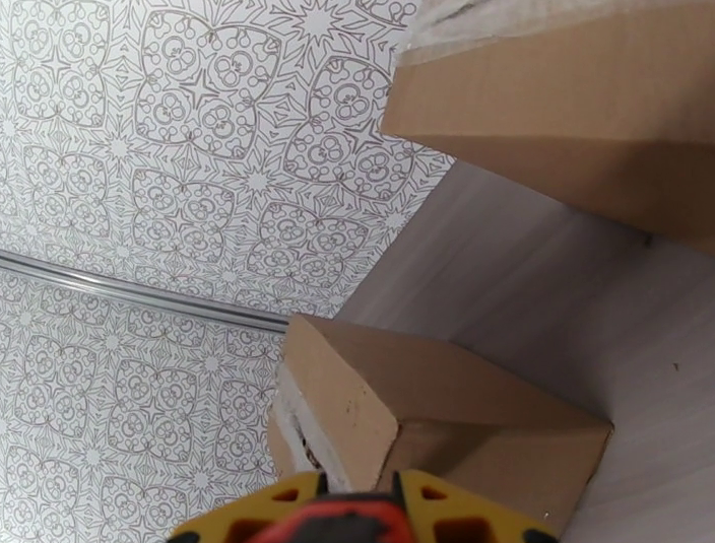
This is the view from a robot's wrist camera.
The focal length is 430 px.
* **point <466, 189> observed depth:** 0.460 m.
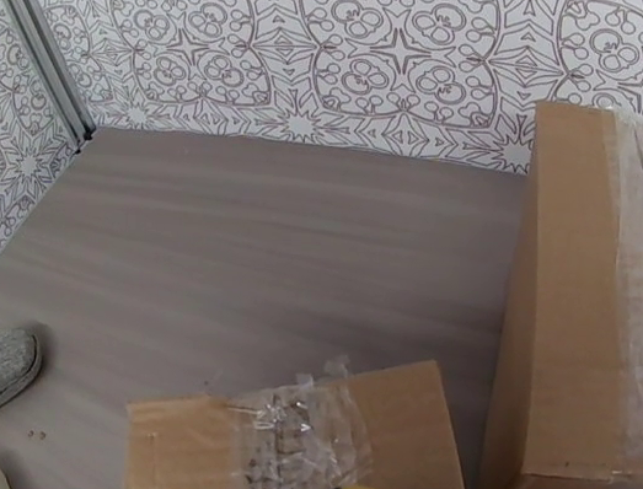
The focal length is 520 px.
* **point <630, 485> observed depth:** 0.154 m.
